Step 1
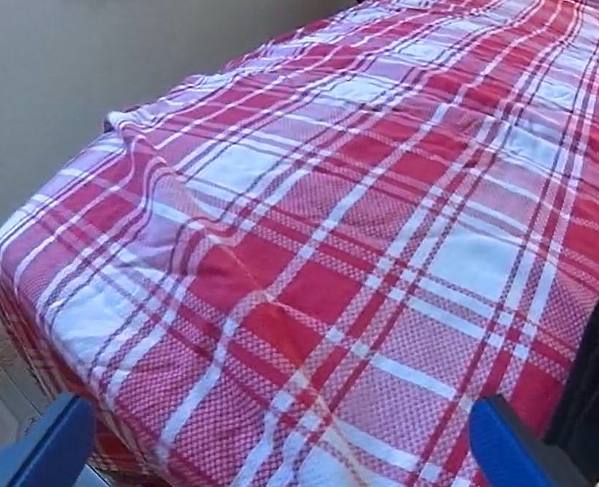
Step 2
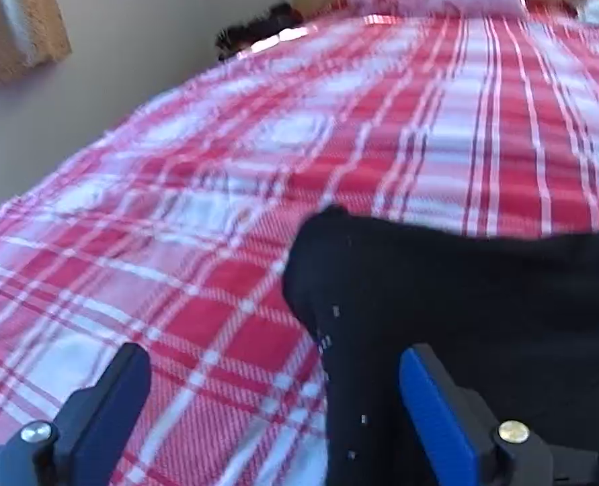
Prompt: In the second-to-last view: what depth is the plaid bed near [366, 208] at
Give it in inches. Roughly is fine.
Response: Maybe 11 inches.

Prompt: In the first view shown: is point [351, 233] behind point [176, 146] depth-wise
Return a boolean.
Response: false

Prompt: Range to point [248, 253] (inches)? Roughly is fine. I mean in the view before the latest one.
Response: 10 inches from the camera.

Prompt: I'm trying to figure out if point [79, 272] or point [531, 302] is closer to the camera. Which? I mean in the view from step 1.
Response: That's point [531, 302].

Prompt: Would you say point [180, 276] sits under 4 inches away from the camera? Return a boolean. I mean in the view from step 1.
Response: false

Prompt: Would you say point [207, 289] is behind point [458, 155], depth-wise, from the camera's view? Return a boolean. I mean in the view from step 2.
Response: false

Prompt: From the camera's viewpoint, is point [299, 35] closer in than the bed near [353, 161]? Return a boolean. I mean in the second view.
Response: false

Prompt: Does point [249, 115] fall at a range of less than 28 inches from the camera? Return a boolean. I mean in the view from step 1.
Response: true

